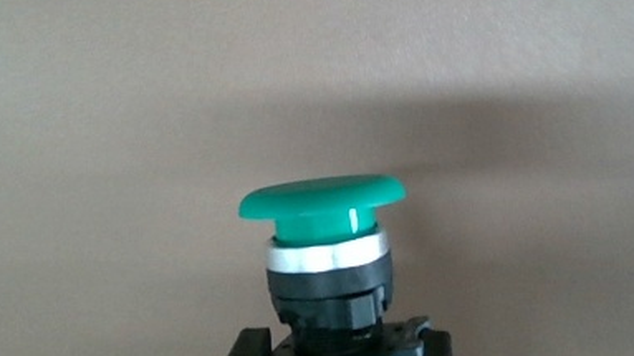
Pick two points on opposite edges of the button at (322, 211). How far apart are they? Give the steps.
Physical size ≈ 1.5 cm
Endpoints: (319, 180), (326, 242)
Size in pixels = sqrt((326 - 319)^2 + (242 - 180)^2) = 62 px
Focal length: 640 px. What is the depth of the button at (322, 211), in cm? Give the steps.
Distance = focal length * physical size / size in pixels = 640 * 1.5 / 62 = 15.5 cm
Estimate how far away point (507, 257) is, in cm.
24.4
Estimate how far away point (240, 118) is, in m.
0.25
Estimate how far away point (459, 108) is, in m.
0.24
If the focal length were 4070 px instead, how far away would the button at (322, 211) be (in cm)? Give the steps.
Distance = focal length * physical size / size in pixels = 4070 * 1.5 / 62 = 98.5 cm
